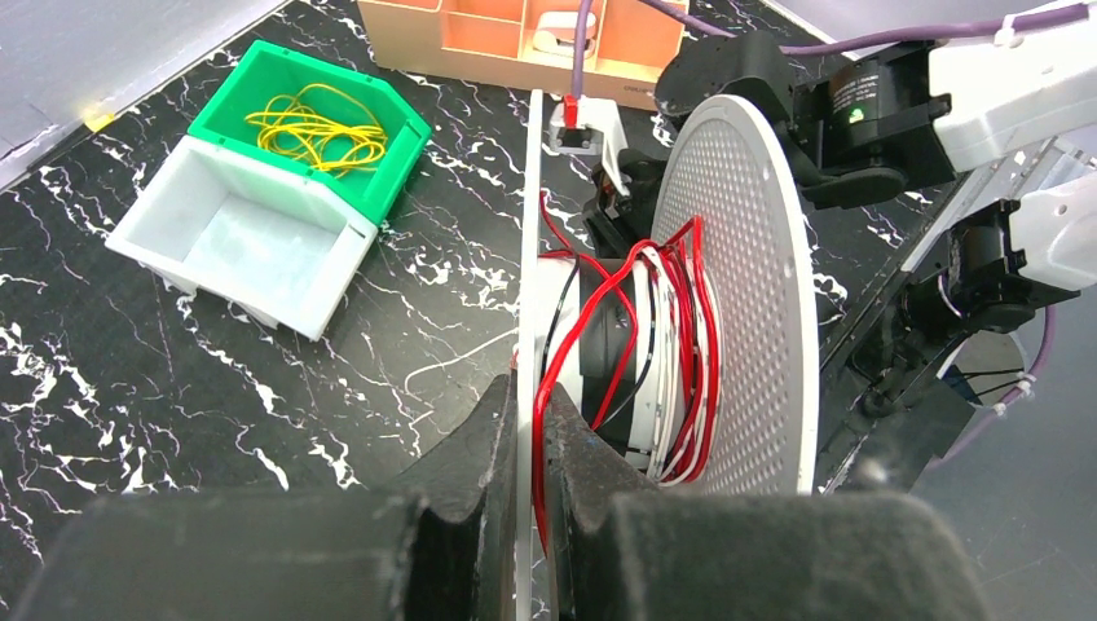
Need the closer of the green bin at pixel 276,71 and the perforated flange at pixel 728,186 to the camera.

the perforated flange

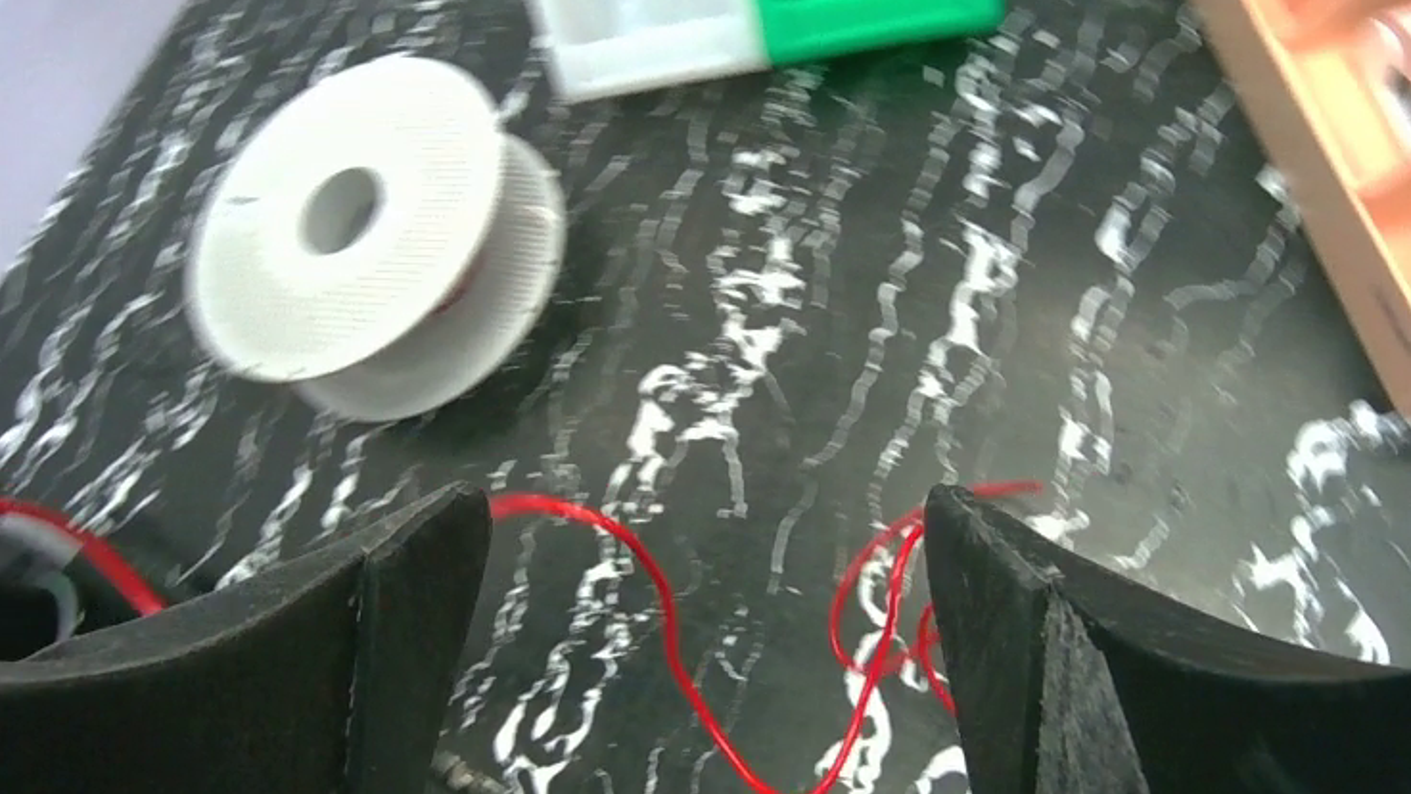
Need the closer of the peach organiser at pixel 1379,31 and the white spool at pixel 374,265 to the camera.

the peach organiser

